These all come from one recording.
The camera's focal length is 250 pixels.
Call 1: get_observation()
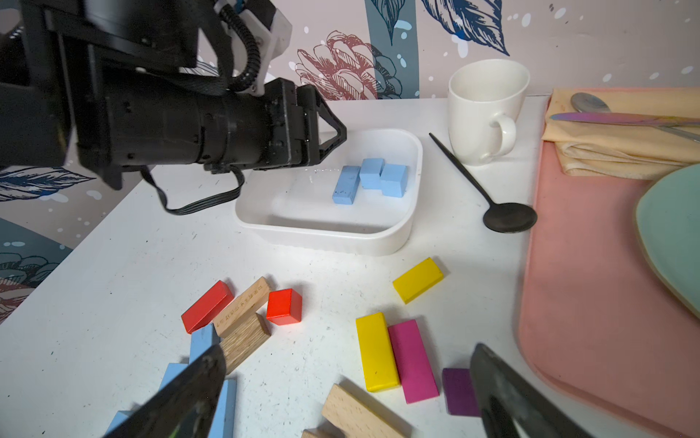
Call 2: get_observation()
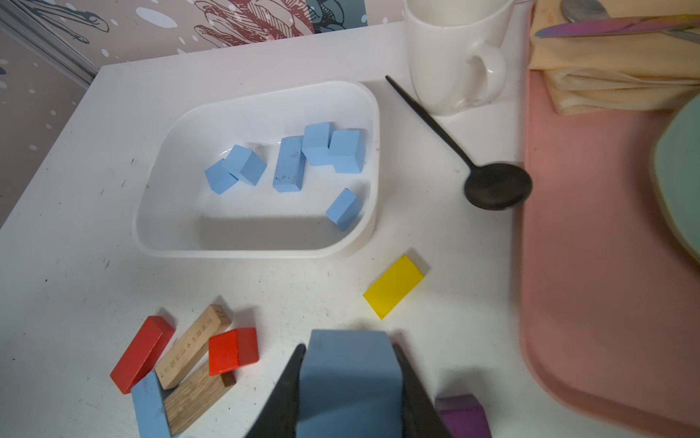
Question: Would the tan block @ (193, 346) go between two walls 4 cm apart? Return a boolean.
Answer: True

